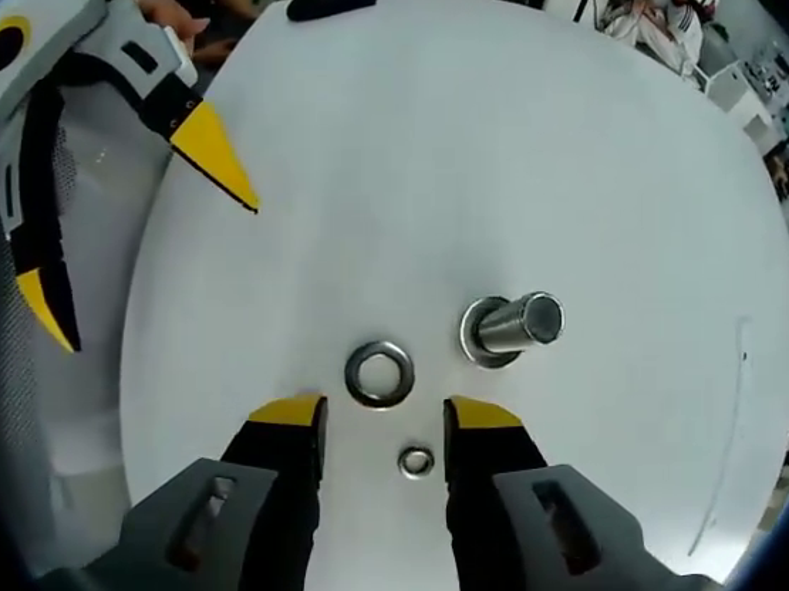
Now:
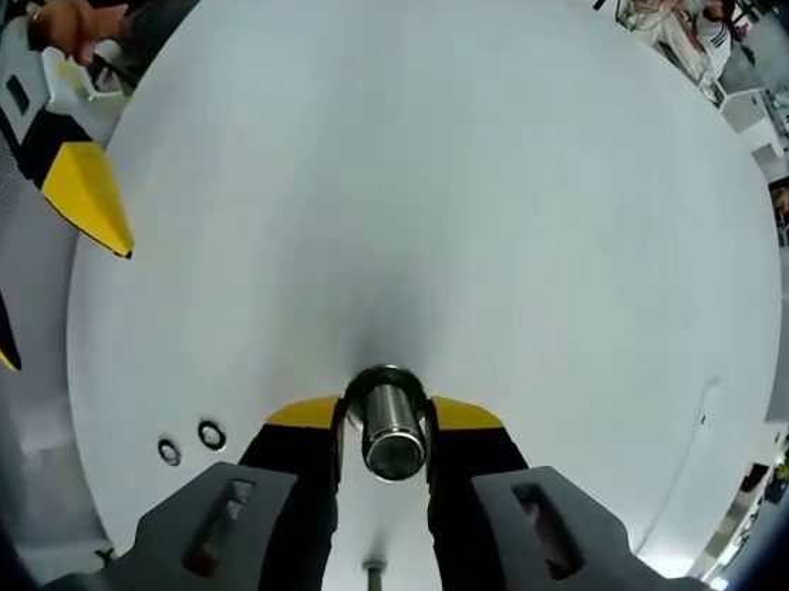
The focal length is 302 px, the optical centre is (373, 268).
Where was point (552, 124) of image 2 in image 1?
[566, 119]
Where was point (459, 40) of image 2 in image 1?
[483, 62]
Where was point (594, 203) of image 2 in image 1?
[610, 174]
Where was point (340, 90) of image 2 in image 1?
[403, 103]
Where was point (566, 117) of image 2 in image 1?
[575, 112]
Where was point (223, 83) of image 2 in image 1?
[295, 100]
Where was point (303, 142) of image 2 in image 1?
[383, 141]
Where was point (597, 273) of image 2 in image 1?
[625, 225]
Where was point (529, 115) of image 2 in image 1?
[548, 114]
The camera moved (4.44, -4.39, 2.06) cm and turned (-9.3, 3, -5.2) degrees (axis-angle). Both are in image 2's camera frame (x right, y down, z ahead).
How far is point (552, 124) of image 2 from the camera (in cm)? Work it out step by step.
Match in image 1: (566, 119)
Lens distortion: too large to triangulate
Depth by eye ~ 15.6 cm
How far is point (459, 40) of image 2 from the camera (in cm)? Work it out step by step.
Match in image 1: (483, 62)
Lens distortion: too large to triangulate
Depth by eye ~ 16.5 cm
